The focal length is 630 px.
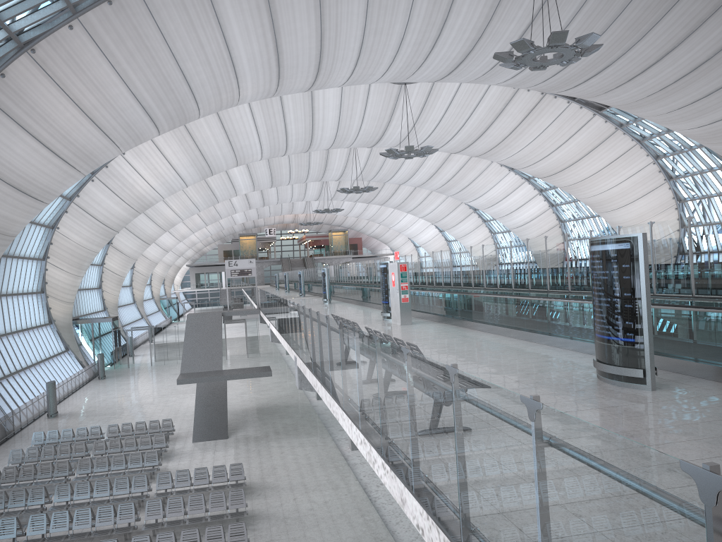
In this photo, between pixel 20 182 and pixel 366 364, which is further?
pixel 20 182

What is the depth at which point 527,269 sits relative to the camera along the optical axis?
52.9 feet

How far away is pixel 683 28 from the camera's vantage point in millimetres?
29437

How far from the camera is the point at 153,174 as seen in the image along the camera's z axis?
43.5 metres

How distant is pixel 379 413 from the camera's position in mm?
5432

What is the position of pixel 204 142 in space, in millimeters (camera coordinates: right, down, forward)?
(-10775, -8878, 43141)

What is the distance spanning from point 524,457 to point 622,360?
18.6ft

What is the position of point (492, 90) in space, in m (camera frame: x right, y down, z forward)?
(9.35, -12.81, 44.45)

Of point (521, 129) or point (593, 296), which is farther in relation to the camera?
point (521, 129)

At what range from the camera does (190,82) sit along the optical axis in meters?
27.1

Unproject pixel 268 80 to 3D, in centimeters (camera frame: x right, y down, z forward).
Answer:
(-437, -906, 2972)

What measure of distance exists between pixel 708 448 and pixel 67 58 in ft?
80.6

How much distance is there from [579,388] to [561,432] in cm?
588

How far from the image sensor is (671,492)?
1759 millimetres

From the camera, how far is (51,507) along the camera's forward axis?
58.6 ft

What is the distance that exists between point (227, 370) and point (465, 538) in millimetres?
22798

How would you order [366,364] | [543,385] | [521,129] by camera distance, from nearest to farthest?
[366,364] < [543,385] < [521,129]

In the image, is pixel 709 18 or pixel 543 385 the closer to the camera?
pixel 543 385

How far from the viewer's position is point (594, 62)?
3200 centimetres

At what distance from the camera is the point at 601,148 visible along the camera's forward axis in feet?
160

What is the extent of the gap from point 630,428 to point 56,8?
22.3 m

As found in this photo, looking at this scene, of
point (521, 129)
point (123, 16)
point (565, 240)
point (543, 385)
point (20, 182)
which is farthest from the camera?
point (521, 129)

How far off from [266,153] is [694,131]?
29.3 metres
